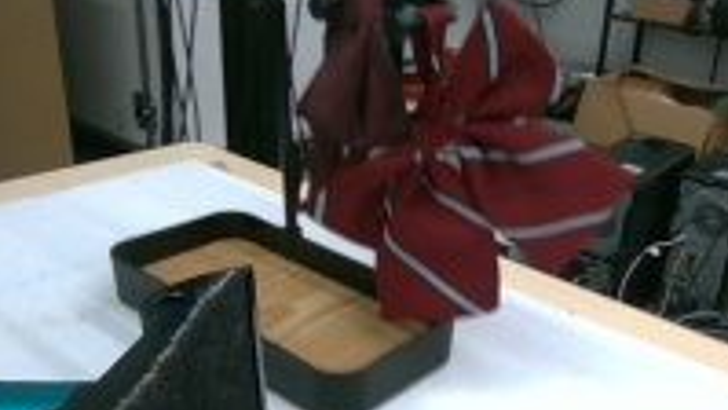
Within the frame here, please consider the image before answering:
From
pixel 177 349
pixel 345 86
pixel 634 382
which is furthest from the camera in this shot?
pixel 634 382

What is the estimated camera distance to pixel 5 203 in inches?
24.74

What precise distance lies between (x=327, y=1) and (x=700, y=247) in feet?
5.026

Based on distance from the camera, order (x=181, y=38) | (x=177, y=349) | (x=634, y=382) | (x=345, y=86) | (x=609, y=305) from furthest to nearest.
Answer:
(x=181, y=38)
(x=609, y=305)
(x=634, y=382)
(x=345, y=86)
(x=177, y=349)

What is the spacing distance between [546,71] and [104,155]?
238.8 cm

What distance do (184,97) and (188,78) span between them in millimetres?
33

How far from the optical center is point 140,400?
0.072m

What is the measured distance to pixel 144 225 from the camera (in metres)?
0.598

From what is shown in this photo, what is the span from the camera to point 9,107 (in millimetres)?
2019

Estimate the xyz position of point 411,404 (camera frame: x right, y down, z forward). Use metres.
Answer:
(0.024, 0.101, 0.396)

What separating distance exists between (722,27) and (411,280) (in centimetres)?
279.4

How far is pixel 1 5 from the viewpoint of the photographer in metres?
1.947

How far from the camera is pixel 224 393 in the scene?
90 millimetres

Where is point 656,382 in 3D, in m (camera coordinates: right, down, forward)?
(0.160, 0.097, 0.413)

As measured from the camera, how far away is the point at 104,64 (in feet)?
8.070

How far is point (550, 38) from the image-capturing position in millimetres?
3521

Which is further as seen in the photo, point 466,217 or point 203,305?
point 466,217

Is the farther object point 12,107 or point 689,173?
point 12,107

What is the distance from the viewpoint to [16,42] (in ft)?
6.525

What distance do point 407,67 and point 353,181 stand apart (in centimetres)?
5.6

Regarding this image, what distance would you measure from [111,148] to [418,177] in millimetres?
2325

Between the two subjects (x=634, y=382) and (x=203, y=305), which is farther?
(x=634, y=382)

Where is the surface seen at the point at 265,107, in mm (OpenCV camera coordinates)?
(-179, -178, 1556)
